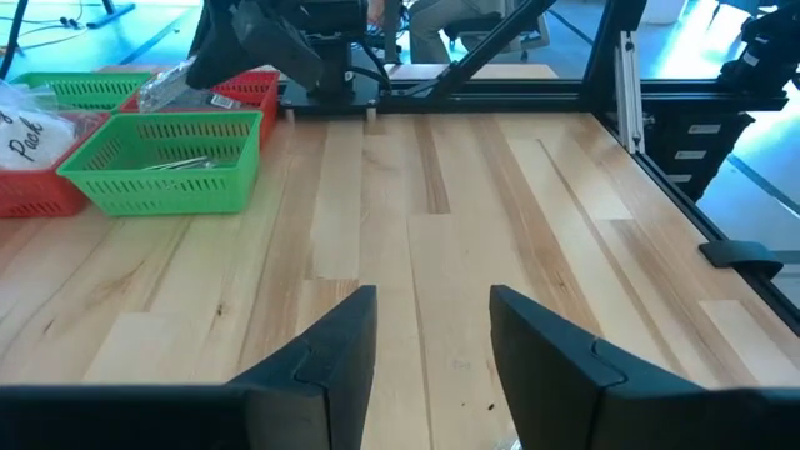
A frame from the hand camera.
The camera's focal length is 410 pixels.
* **fingertip approach distance the red plastic basket seen at column 40, row 194 (cm):** 24.4
* **left or right from the gripper to the red plastic basket seen at column 40, row 194:** left
